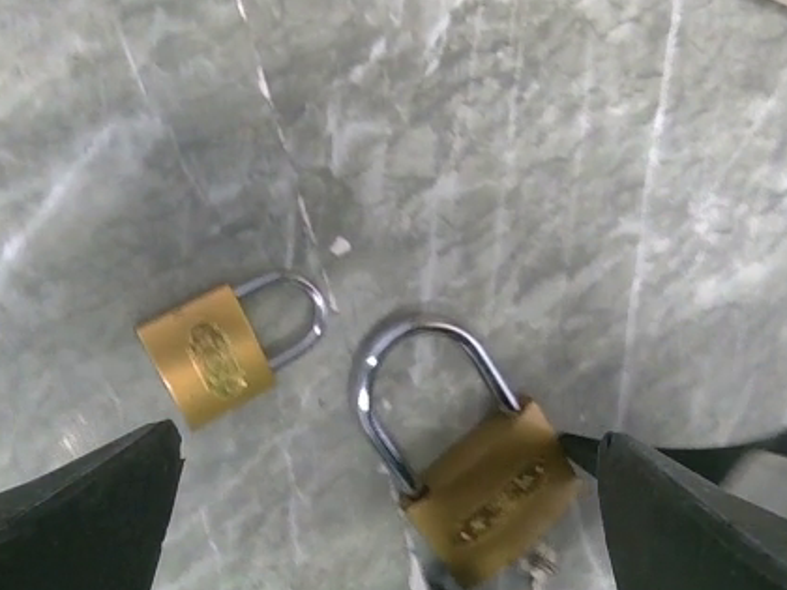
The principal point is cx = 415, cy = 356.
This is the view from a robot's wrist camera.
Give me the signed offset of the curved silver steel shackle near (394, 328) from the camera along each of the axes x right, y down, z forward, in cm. (-0.8, -1.0, 26.6)
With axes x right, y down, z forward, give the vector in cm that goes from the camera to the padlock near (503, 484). (3.4, 5.0, 28.7)
